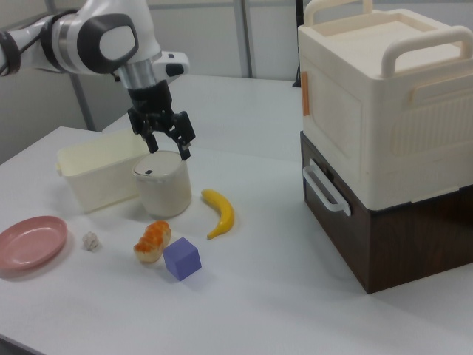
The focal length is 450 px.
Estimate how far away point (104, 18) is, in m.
0.700
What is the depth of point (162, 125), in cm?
86.9
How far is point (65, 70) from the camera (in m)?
0.749
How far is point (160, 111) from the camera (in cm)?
85.5
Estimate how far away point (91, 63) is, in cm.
69.9
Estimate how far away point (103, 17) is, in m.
0.701
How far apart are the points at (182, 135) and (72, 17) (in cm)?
27.7
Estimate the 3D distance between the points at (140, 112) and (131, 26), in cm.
16.8
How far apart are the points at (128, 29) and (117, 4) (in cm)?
4.2
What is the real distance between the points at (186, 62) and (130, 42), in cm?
11.6
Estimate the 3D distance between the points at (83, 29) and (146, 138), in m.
0.301
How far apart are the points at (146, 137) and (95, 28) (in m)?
0.291
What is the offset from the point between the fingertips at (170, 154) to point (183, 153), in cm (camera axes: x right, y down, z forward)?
3.3, -0.1, -4.1
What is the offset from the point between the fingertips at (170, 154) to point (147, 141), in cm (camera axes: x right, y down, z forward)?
-4.8, -2.8, 0.1
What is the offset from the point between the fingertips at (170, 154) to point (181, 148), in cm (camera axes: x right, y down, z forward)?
2.9, -1.1, -4.9
